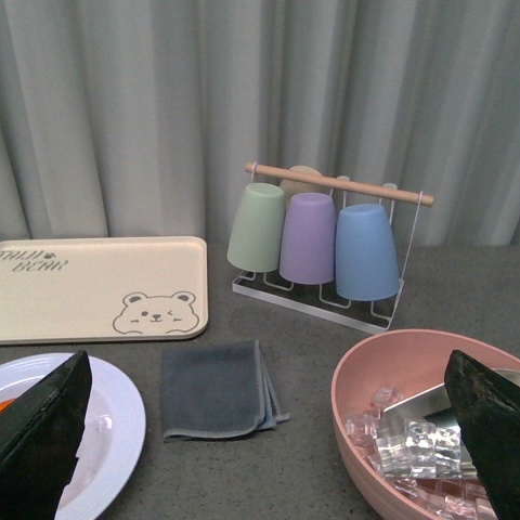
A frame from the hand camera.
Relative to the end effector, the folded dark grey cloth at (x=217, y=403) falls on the left.
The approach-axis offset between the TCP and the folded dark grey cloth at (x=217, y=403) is 24.8 cm.
